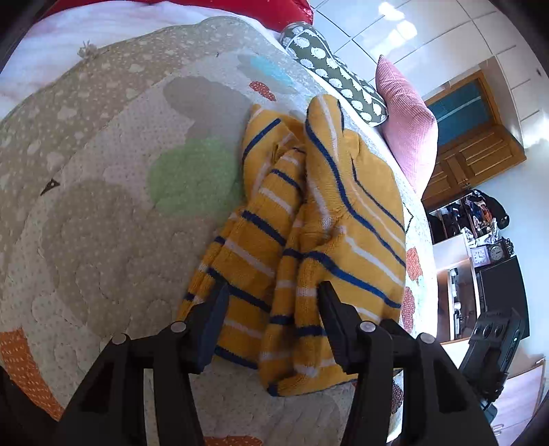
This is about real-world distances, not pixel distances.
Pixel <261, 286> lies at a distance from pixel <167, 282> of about 5 centimetres.
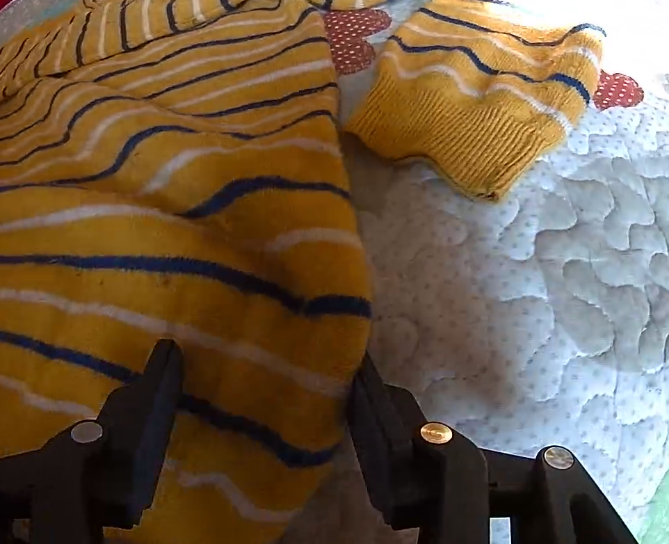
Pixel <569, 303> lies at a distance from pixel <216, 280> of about 11 centimetres.
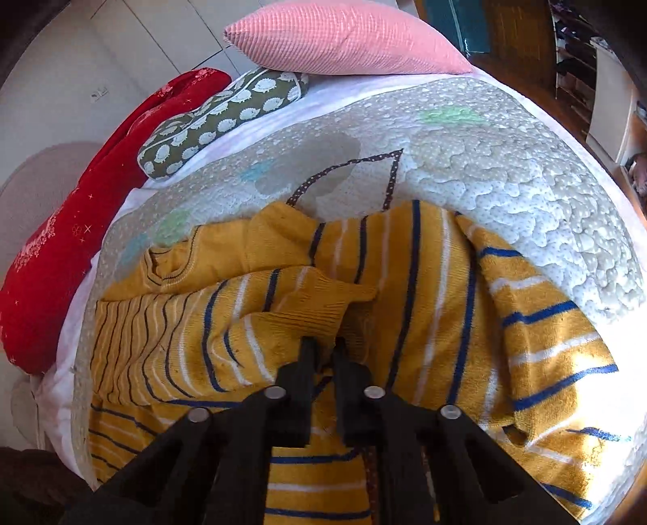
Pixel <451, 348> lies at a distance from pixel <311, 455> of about 10 centimetres.
